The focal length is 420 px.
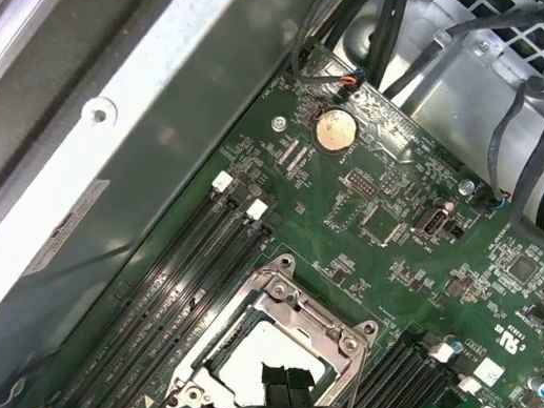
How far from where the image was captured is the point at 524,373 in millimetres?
224

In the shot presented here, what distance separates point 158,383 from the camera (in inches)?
8.42

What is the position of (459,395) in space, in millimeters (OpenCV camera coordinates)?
(93, 96, 203)

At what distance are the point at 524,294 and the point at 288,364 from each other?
132 mm

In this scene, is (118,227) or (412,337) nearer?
(118,227)

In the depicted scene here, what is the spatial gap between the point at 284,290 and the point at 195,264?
0.048 meters

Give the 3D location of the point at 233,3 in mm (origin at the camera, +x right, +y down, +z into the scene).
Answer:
(-6, -30, 64)

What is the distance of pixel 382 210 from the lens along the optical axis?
21.8cm

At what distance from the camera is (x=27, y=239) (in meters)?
0.062

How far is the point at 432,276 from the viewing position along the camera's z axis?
220 millimetres

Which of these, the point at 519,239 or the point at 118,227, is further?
the point at 519,239

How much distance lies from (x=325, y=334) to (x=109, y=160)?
0.173 metres

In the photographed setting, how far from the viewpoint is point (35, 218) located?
62 mm

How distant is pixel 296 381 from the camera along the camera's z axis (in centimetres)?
13.6

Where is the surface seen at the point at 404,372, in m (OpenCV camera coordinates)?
(0.070, 0.089, 0.215)

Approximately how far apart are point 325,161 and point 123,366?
15.0 centimetres

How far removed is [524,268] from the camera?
222mm

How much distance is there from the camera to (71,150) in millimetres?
62

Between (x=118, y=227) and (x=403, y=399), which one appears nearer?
(x=118, y=227)

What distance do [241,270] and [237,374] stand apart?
53 mm

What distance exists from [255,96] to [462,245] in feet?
0.435
